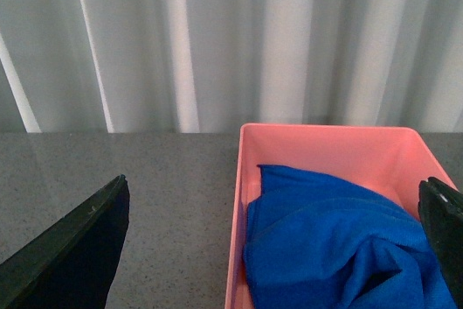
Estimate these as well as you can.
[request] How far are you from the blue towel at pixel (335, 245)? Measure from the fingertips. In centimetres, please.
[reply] 31.9
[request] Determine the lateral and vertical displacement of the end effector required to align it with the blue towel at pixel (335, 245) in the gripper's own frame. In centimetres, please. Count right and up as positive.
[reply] [9.6, -24.8]
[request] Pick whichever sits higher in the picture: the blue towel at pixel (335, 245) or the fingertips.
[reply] the fingertips
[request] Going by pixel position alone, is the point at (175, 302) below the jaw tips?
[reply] yes
